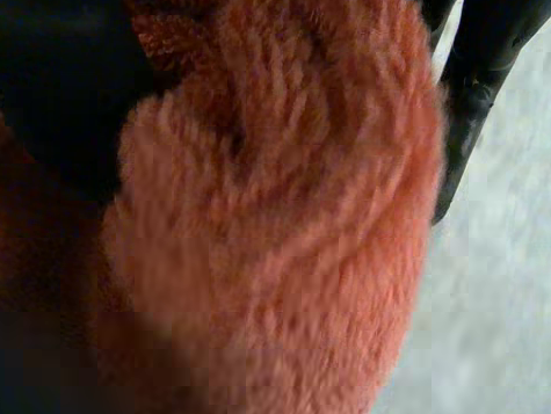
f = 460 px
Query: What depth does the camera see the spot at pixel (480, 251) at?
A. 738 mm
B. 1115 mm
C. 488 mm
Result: C
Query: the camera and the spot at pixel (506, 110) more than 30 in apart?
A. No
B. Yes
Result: A
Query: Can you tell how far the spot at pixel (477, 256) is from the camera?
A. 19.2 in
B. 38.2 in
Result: A
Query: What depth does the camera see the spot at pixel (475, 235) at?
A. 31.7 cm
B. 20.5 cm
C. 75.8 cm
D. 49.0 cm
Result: D
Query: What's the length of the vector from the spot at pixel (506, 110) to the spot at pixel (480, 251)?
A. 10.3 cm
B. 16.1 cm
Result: B
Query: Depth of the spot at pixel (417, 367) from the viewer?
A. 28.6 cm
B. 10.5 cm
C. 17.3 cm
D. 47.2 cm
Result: D
